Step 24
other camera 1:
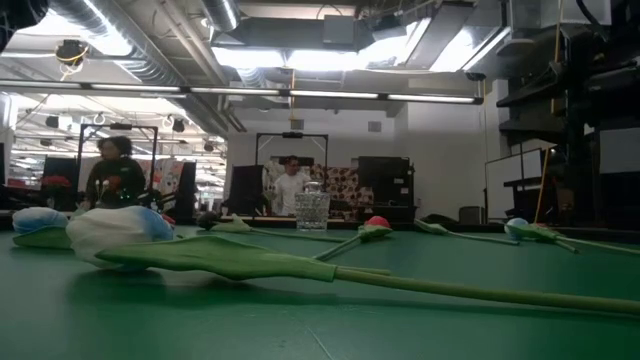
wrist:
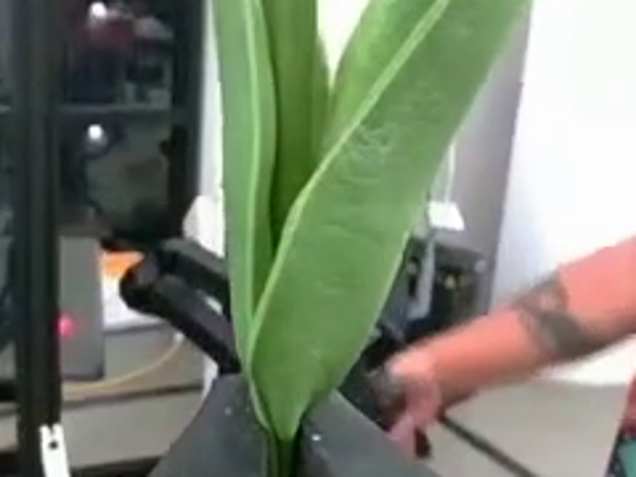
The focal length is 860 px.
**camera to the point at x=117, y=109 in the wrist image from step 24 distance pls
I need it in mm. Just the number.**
3696

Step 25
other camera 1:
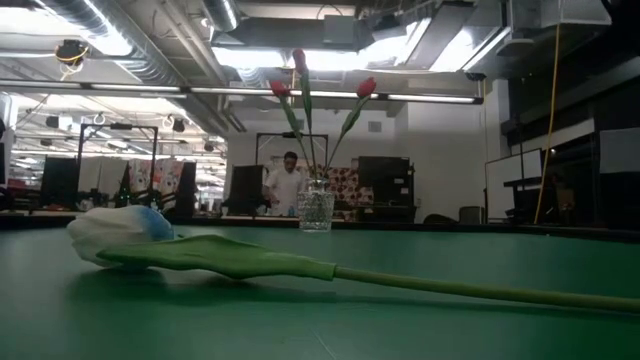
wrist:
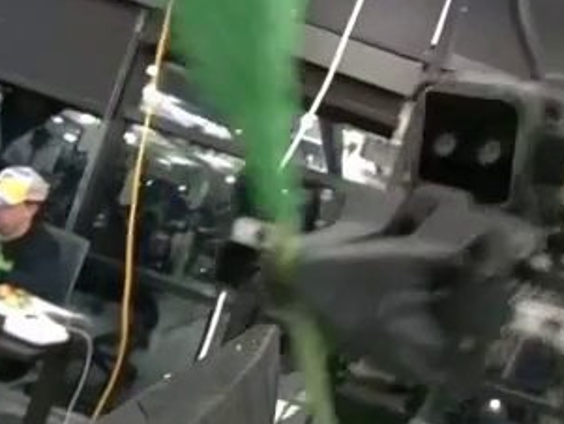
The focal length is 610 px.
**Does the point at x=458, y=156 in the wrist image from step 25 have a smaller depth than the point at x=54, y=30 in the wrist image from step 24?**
yes

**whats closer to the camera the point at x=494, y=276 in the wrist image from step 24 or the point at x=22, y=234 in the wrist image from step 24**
point at x=22, y=234 in the wrist image from step 24

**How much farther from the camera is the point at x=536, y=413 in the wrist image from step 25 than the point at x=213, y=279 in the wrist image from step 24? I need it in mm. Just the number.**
2510

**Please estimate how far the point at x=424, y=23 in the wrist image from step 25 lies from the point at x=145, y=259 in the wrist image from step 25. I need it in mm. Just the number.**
2086

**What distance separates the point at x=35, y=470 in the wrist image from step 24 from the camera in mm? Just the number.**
803

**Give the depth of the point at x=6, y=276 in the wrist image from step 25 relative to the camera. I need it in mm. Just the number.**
2626

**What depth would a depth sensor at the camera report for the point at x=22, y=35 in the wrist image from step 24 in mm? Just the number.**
688

